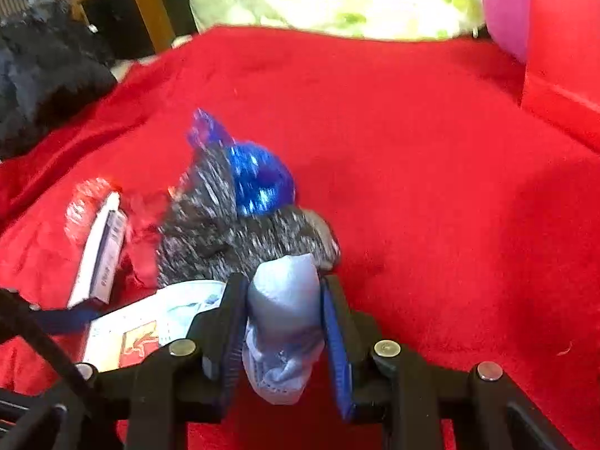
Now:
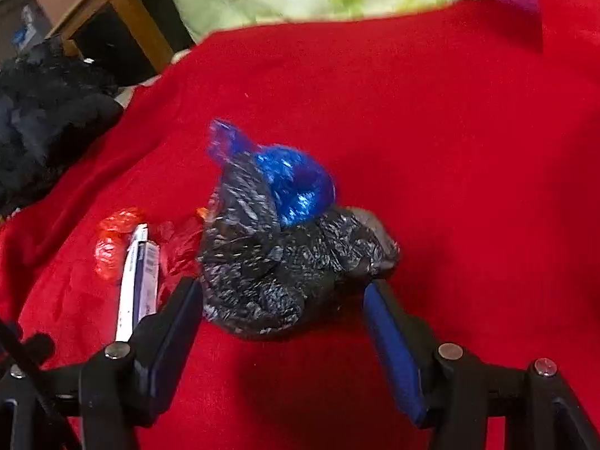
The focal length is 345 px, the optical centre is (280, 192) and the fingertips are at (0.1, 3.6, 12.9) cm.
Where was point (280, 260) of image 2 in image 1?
[231, 243]
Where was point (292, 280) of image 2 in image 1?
[238, 263]
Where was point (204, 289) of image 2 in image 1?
[161, 258]
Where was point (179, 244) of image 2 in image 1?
[145, 216]
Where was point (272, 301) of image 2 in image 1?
[217, 277]
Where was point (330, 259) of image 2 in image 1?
[276, 250]
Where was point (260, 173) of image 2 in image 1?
[229, 164]
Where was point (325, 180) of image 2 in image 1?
[286, 181]
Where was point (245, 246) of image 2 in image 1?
[203, 226]
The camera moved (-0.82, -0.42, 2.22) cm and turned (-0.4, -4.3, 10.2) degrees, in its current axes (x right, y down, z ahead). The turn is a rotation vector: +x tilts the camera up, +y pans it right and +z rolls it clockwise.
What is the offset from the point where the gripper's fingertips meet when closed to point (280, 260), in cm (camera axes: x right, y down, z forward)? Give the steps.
In image 1: (231, 243)
Lens distortion: small
Without the rotation = (231, 243) rotated by (0.4, 4.3, -10.2) degrees = (267, 246)
Shift in y = 246 - 260 = -14 px
Pixels from centre = 246 - 192 = 54 px
Depth = (focal length · move down - pixels from centre · move ahead) / shift = (345 · (-0.42) - 54 · 2.22) / (-14) = (-144.9 - 119.88) / (-14) = -264.78 / (-14) = 18.9 cm
Right of the camera = (x - centre x) · depth / focal length = (280 - 280) · 18.9 / 345 = 0.0 cm
Down from the camera = (y - centre y) · depth / focal length = (260 - 192) · 18.9 / 345 = 3.7 cm
From the fingertips = (right, down, depth) - fingertips = (0.0, 3.7, 18.9) - (0.1, 3.6, 12.9) = (-0.1, 0.1, 6.0) cm
Between the fingers? no
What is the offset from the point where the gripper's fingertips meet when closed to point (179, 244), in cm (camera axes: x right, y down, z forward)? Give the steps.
In image 1: (145, 216)
Lens distortion: too large to triangulate
Depth ≈ 26.7 cm
Right of the camera ≈ -8.1 cm
Down from the camera ≈ 4.2 cm
From the fingertips = (right, down, depth) - fingertips = (-8.1, 4.2, 26.7) - (0.1, 3.6, 12.9) = (-8.2, 0.6, 13.8) cm
Between the fingers? no
